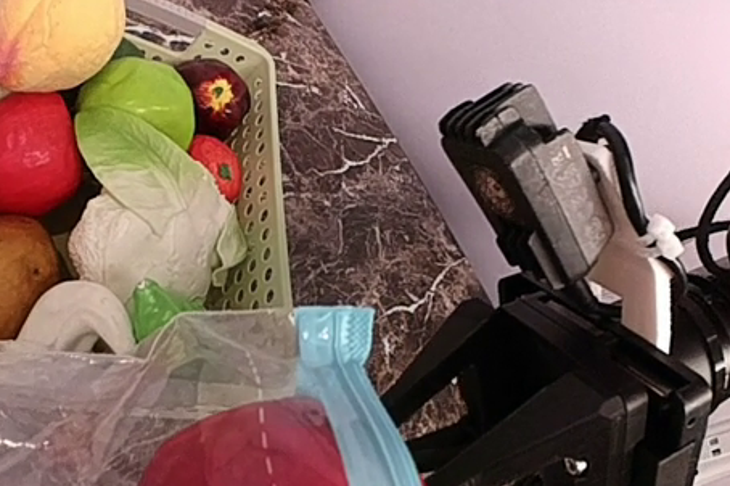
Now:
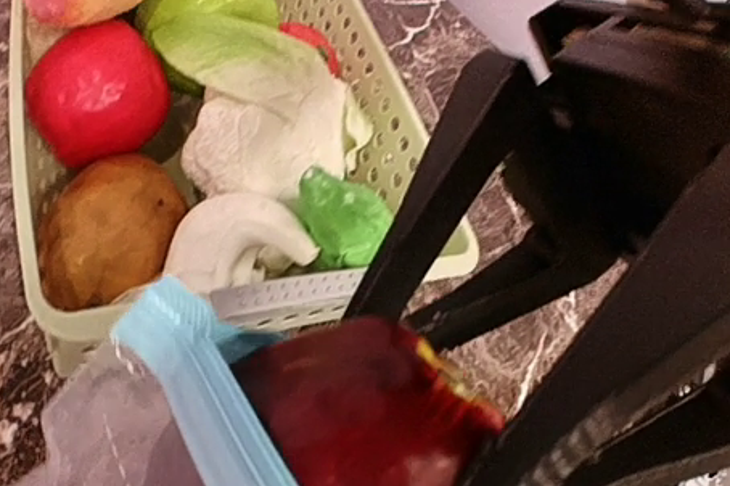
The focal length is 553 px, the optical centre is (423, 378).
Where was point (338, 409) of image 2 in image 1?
moved
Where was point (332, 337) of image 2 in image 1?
moved
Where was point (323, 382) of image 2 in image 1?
moved
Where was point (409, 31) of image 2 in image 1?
[346, 163]
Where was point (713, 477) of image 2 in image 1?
out of view
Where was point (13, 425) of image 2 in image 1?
out of view
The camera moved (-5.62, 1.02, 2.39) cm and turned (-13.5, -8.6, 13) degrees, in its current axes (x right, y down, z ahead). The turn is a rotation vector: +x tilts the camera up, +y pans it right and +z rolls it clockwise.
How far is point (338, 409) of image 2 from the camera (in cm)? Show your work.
In image 1: it moved, so can't triangulate
Estimated depth ~ 8.5 cm
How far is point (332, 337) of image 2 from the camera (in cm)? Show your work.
In image 1: it moved, so can't triangulate
Estimated depth ~ 9.6 cm
